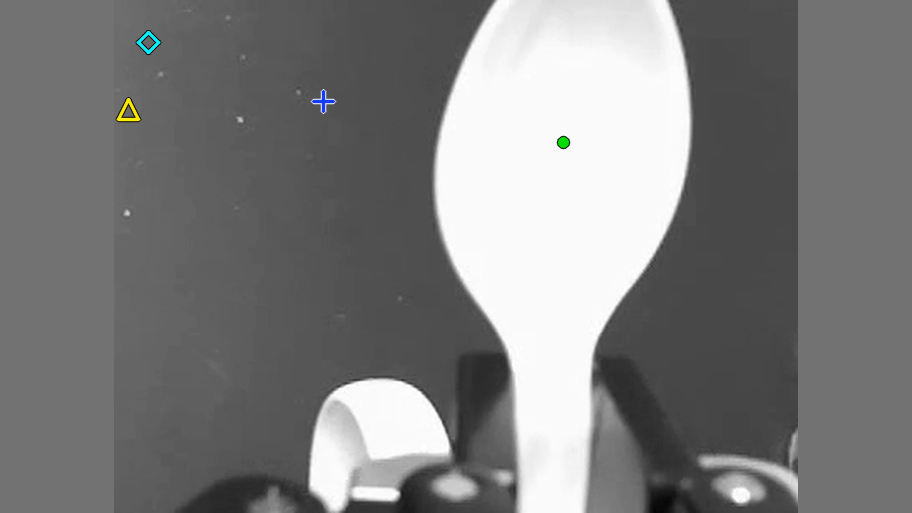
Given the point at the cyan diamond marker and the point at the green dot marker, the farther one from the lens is the point at the cyan diamond marker.
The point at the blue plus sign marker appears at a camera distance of 42.4 centimetres.
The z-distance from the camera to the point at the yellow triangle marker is 39.2 centimetres.
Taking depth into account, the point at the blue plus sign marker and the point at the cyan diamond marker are 6.3 centimetres apart.
